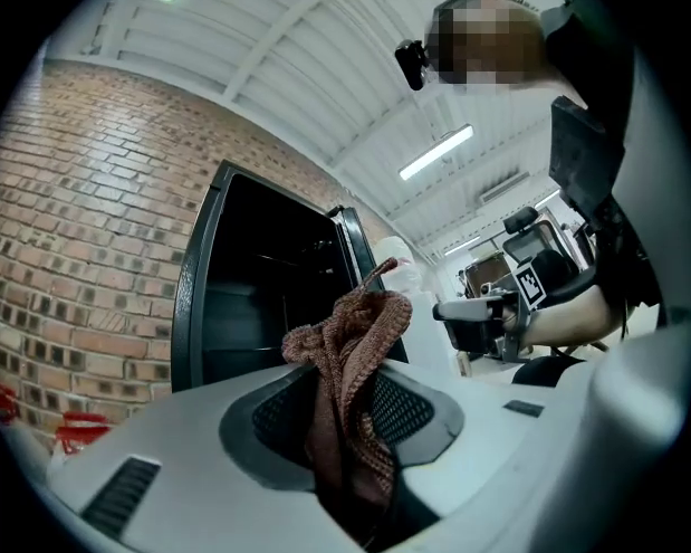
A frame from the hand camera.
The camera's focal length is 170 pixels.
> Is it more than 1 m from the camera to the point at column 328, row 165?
yes
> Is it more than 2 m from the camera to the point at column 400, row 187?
yes
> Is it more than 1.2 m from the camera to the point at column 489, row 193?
yes
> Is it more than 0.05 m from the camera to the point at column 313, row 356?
yes
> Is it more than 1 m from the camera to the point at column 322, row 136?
yes
